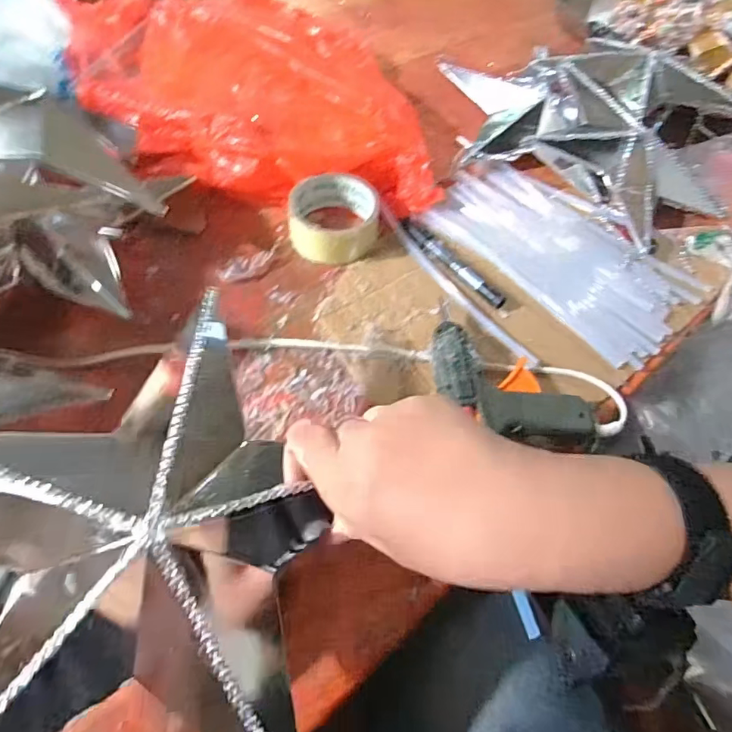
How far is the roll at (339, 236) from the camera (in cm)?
47.4
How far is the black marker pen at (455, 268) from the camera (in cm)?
47.0
